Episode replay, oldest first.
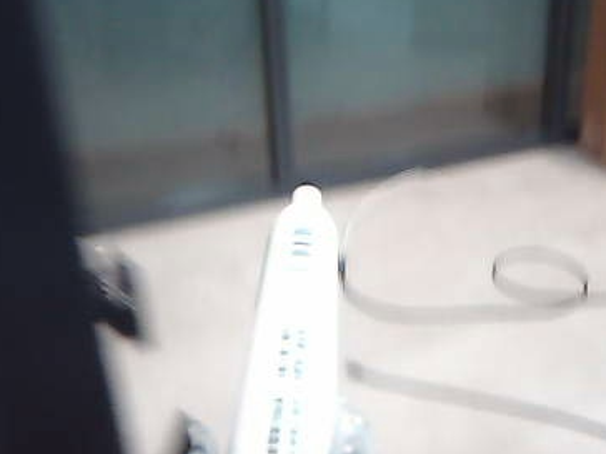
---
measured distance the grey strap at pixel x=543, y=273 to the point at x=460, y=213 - 0.42 m.
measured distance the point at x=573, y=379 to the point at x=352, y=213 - 0.98 m.
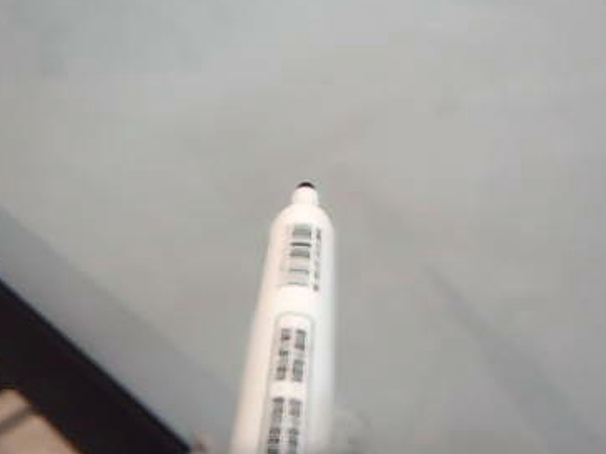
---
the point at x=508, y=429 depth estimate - 0.25 m.
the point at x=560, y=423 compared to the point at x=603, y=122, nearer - The point at x=603, y=122.
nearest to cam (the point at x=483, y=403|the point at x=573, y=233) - The point at x=573, y=233.
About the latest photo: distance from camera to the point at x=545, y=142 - 0.21 m.
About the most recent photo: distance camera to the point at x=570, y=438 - 0.23 m.
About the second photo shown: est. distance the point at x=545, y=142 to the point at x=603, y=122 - 0.02 m.
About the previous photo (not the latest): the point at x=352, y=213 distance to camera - 2.39 m.
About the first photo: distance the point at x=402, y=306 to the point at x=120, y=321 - 1.71 m.
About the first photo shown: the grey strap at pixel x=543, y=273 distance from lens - 1.99 m.
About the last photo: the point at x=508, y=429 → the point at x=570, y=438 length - 0.02 m.
